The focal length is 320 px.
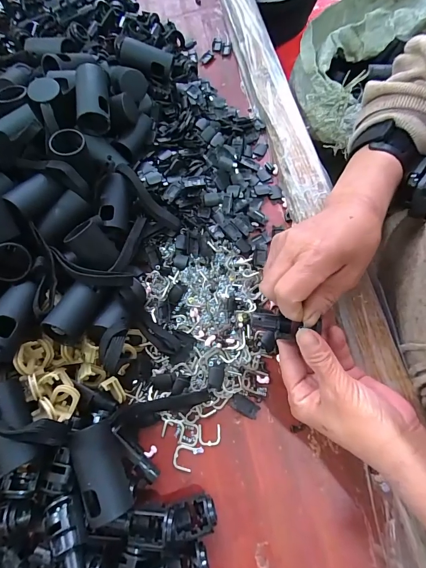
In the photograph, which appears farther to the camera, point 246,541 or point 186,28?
point 186,28

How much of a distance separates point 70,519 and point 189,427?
106mm

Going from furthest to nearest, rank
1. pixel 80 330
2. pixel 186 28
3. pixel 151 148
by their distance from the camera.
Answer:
pixel 186 28
pixel 151 148
pixel 80 330

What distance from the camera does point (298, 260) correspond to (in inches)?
9.13

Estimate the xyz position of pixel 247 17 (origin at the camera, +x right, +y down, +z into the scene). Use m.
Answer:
(0.048, -0.378, 0.444)

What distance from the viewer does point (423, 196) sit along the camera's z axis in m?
0.276

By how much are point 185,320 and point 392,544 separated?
9.18 inches

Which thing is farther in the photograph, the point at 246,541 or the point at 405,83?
the point at 405,83

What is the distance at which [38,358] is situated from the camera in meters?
0.264

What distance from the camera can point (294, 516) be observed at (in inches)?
10.29

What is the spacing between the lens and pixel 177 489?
0.266 meters

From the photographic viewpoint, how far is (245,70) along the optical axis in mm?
412

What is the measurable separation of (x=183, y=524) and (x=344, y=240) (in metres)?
0.246

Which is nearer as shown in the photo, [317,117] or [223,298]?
[223,298]

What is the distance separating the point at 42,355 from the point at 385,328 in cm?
29.9

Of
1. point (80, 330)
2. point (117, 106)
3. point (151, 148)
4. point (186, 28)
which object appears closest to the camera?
point (80, 330)

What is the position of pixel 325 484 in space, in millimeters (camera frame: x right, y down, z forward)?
(90, 162, 269)

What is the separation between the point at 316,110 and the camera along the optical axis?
38.7cm

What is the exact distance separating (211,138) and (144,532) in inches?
14.54

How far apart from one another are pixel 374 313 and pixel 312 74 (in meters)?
0.290

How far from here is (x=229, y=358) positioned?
296 millimetres

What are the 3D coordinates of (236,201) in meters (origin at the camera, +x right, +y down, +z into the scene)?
(0.025, -0.091, 0.350)

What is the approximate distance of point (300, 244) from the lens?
9.19 inches
